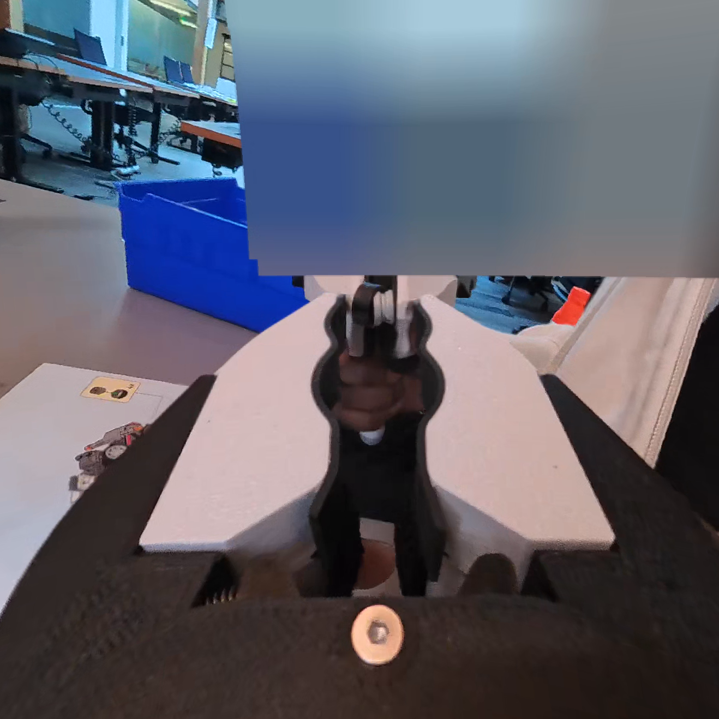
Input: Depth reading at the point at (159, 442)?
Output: approx. 0.082 metres
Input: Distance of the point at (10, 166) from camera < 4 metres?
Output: yes
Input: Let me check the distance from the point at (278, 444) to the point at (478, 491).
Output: approx. 0.035 metres
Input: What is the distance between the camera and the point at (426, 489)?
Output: approx. 0.072 metres
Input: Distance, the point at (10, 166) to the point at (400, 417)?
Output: approx. 3.555 metres
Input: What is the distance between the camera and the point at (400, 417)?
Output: approx. 0.273 metres
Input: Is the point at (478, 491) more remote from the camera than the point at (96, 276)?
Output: no
